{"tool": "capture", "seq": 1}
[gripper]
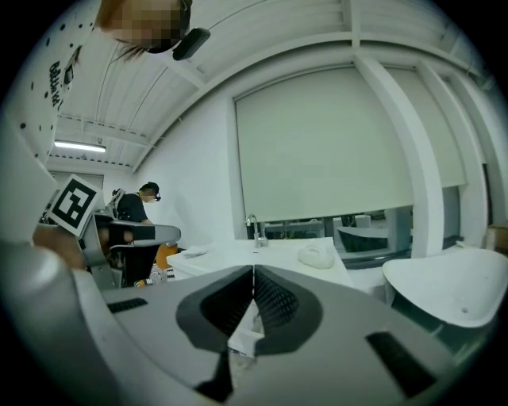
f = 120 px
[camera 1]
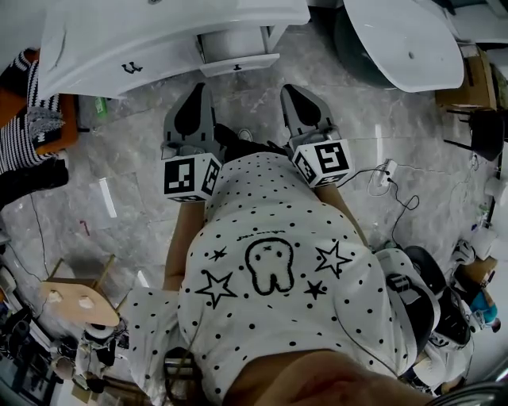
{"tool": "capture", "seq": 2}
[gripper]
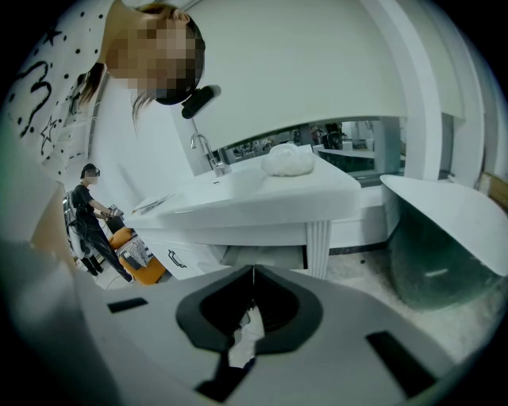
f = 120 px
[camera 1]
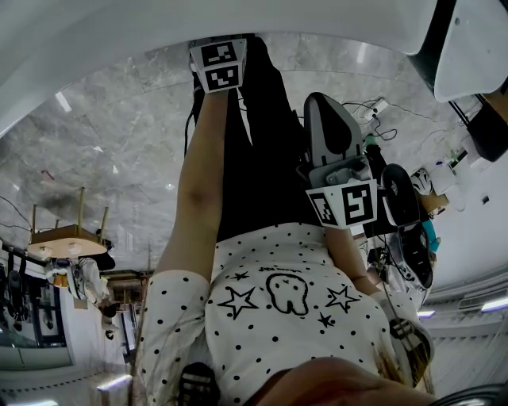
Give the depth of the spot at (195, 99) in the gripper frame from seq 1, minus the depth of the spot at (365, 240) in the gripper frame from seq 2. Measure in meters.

0.54 metres

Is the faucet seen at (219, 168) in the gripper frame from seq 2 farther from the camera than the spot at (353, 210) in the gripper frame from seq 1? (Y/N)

N

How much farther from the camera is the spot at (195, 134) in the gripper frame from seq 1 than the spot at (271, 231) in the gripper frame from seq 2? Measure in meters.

1.08 metres

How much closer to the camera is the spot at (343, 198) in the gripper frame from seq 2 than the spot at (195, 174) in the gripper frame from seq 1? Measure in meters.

1.14 metres

